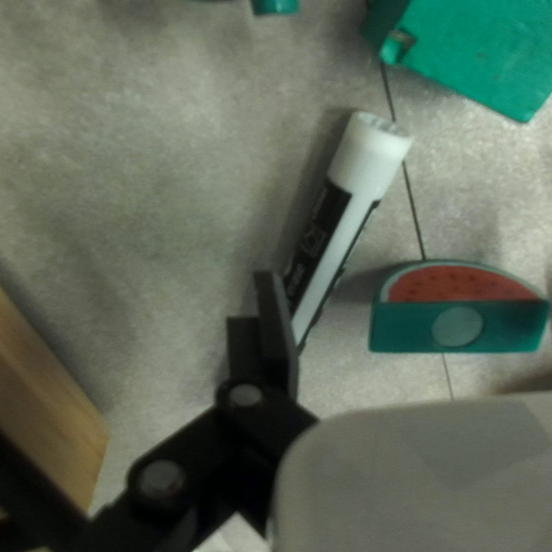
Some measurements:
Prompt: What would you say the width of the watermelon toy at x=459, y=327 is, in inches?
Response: 1.2 in.

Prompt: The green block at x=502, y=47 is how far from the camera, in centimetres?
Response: 12.0 cm.

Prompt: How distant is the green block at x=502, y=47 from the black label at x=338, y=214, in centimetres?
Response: 5.8 cm.

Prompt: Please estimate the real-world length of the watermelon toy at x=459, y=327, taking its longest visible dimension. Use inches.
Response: 2.0 in.

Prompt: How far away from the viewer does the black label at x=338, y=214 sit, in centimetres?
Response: 16.1 cm.

